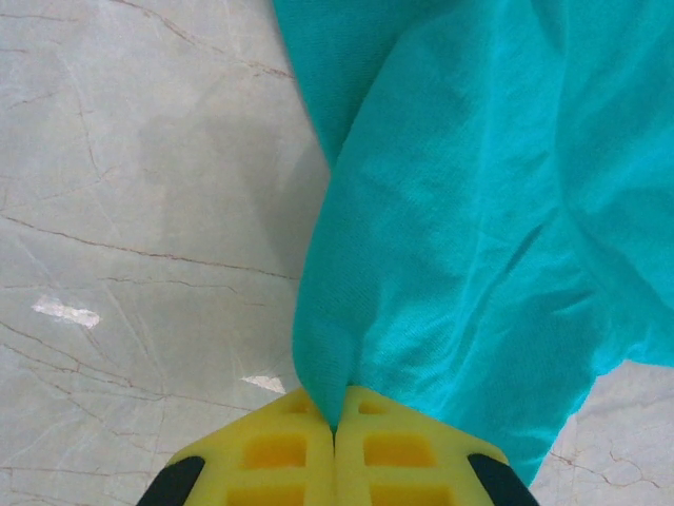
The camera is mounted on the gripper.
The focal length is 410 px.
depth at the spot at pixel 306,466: 6.1 cm
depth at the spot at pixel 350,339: 9.7 cm
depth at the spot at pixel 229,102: 9.6 cm
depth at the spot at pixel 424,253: 10.5 cm
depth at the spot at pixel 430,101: 9.8 cm
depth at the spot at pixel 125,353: 10.1 cm
